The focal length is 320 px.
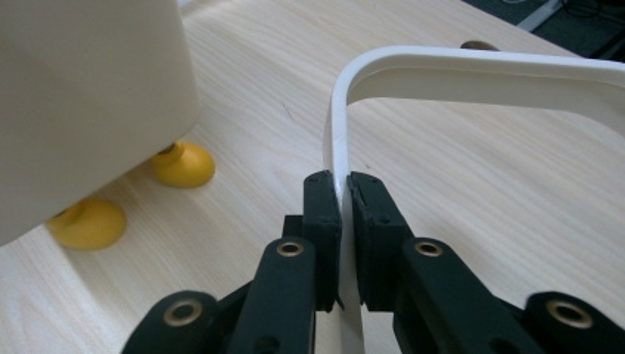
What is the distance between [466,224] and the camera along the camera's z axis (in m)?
0.243

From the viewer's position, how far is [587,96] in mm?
174

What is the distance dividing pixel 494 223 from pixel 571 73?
12.2 cm

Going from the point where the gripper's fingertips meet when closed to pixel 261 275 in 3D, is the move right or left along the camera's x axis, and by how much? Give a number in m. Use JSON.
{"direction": "left", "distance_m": 0.019}

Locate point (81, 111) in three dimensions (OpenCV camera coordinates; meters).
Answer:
(-0.095, -0.027, 0.131)

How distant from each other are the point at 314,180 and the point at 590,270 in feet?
0.813

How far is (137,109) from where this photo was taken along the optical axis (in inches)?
5.88

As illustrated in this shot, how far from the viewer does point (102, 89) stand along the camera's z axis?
5.14 inches

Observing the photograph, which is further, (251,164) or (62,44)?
(251,164)

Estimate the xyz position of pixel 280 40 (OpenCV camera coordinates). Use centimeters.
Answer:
(-3.3, -14.9, 34.7)

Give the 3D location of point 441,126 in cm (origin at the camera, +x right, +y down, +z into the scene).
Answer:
(12.1, -4.8, 29.6)

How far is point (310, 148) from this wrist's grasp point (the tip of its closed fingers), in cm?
16.4

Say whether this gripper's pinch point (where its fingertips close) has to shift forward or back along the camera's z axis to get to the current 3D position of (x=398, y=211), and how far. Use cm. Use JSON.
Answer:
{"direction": "back", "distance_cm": 3.1}

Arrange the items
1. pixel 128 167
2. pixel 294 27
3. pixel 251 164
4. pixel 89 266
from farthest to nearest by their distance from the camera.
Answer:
pixel 294 27 → pixel 251 164 → pixel 89 266 → pixel 128 167

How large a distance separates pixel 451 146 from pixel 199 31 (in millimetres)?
286

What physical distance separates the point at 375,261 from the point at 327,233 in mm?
13

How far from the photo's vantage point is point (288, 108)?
295mm

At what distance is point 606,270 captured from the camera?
0.231 meters

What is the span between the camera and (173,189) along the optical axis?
244 millimetres

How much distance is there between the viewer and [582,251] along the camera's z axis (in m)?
0.238

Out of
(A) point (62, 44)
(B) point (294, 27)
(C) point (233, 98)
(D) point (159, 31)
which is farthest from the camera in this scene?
(B) point (294, 27)

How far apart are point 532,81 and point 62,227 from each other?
29.0 cm

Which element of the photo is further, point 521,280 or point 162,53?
point 521,280

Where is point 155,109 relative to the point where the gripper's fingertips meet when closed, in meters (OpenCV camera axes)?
(-0.086, -0.042, 0.044)

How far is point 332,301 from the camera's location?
0.083m

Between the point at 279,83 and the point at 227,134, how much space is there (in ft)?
0.256
